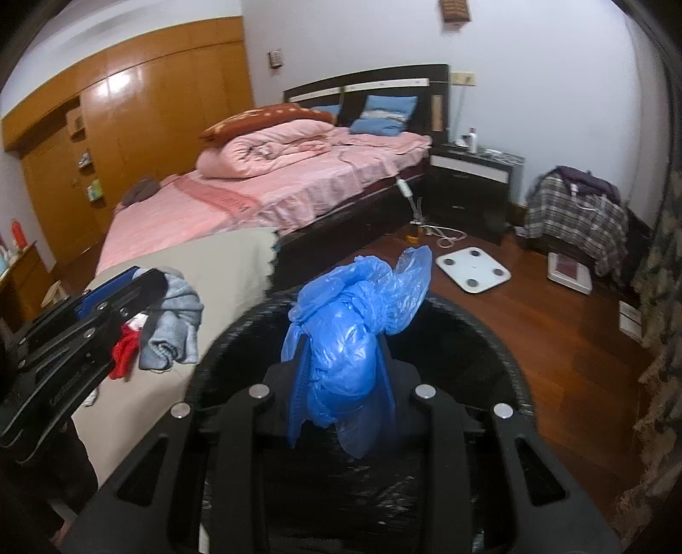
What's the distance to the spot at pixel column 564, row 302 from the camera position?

About 0.867 m

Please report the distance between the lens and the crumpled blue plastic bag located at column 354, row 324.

About 0.114 m

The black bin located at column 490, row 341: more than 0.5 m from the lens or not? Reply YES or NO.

NO

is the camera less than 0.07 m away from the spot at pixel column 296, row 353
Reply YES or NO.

NO

